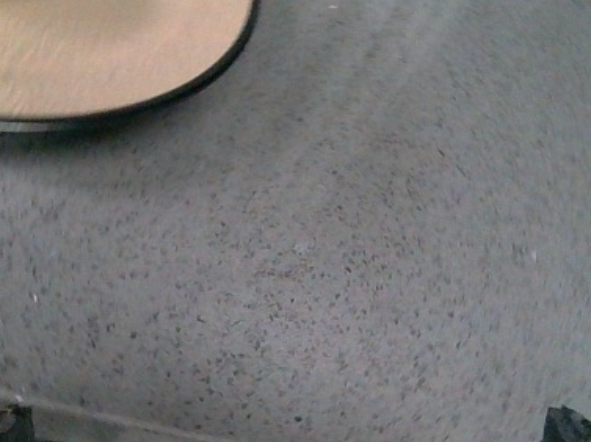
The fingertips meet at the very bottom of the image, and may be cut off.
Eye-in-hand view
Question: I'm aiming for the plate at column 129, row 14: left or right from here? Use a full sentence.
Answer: The lateral correction needed for the plate is to the left.

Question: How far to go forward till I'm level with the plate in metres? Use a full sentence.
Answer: The axial distance from the jaws to the plate is 0.226 m.

